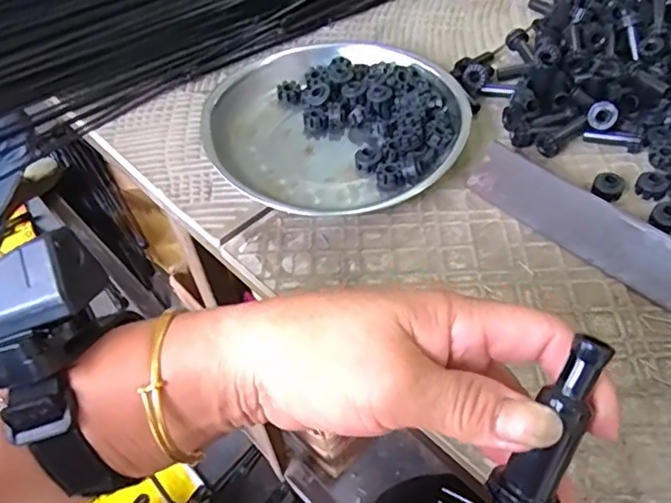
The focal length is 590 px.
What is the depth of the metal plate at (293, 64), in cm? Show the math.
Opposite edges: (201, 125), (471, 125)
Physical size: about 19.9 cm
Apparent size = 471 - 201 = 270 px
Depth = focal length * physical size / apparent size = 590 * 19.9 / 270 = 43.5 cm
